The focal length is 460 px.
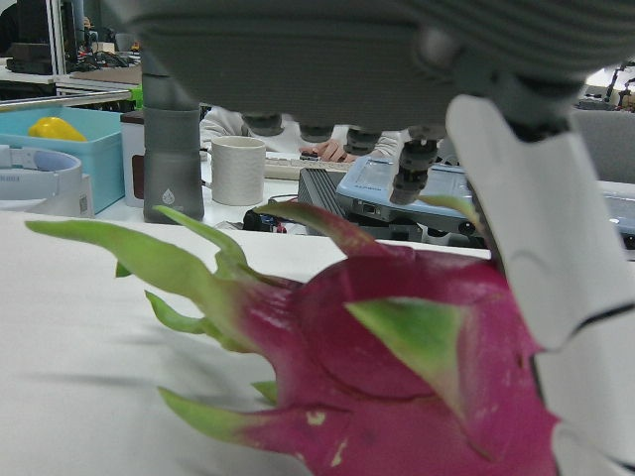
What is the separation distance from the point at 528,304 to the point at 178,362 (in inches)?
8.32

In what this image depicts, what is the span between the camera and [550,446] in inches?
5.49

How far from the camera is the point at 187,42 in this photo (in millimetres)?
83

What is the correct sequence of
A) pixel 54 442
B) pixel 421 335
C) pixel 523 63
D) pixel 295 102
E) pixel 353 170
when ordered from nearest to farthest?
1. pixel 523 63
2. pixel 295 102
3. pixel 421 335
4. pixel 54 442
5. pixel 353 170

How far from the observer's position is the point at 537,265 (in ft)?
0.24

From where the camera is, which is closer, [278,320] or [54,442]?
[278,320]

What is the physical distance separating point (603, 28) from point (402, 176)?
133 millimetres

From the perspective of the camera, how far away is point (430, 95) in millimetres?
94

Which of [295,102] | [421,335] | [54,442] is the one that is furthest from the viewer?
[54,442]

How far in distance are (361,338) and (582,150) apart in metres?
0.09

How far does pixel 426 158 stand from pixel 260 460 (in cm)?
14.3

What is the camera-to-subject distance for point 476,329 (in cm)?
13.2

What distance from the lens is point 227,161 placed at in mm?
689

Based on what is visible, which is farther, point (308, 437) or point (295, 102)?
point (308, 437)

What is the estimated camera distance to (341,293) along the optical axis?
0.16 meters

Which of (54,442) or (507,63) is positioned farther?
(54,442)

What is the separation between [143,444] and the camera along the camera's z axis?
196 mm

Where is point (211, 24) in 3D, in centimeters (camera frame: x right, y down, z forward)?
(-1.9, -3.7, 7.9)

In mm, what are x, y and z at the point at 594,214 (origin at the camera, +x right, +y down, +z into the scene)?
(42, -3, 70)

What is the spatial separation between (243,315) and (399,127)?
10.3cm

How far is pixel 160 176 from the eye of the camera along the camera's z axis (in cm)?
59.2

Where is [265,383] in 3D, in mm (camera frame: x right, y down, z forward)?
(-27, 75, 232)

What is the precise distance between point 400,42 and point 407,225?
45.3cm
